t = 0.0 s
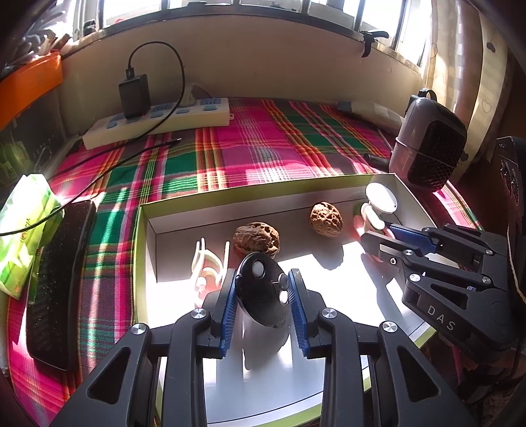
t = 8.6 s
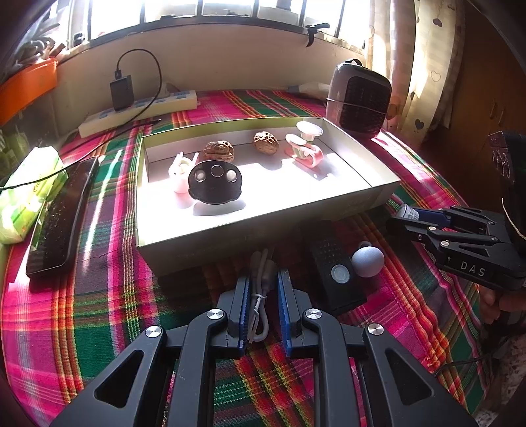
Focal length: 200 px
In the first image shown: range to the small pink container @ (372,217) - 151 mm
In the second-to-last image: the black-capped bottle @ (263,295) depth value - 105 mm
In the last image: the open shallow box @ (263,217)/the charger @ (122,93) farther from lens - the charger
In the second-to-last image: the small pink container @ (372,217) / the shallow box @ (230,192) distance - 115 mm
